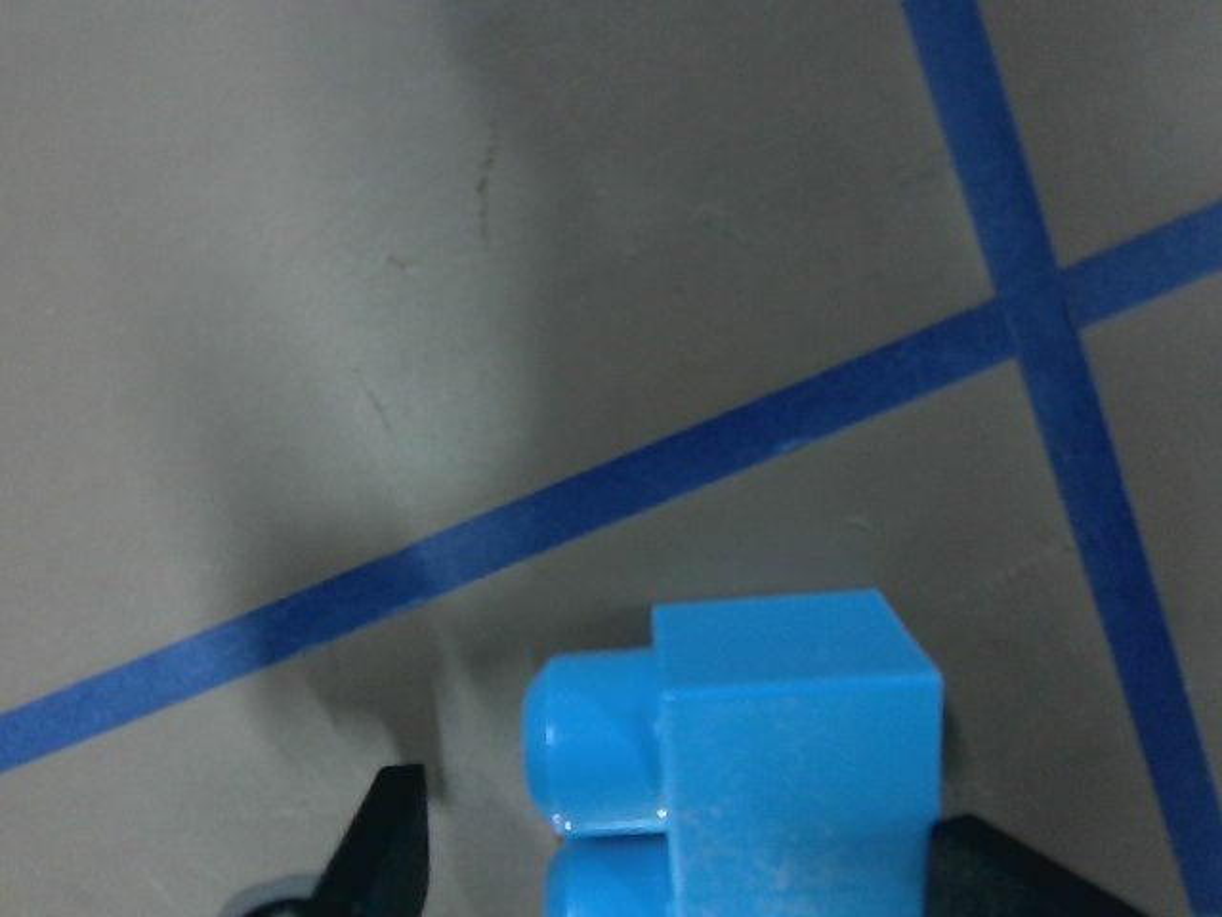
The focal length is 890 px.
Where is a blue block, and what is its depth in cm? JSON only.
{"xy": [753, 759], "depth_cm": 12.2}
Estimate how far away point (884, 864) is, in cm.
12.5
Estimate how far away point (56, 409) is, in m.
0.142
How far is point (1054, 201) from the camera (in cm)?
13.4
